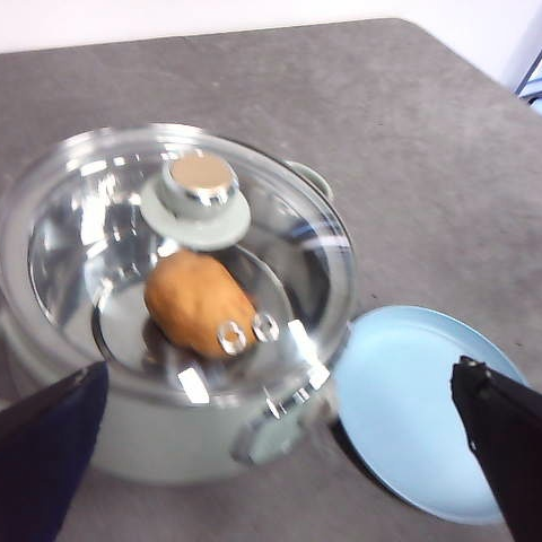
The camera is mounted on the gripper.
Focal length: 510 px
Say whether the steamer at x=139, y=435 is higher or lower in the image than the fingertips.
Lower.

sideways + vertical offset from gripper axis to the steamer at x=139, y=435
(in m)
Left: 0.086 m / down: 0.128 m.

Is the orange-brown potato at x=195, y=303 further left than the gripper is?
Yep.

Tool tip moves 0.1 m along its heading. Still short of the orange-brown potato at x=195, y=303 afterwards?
Yep.

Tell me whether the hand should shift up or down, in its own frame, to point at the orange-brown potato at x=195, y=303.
Down.

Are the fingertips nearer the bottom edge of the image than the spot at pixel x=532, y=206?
Yep.

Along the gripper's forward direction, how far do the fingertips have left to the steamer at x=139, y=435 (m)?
0.139 m.

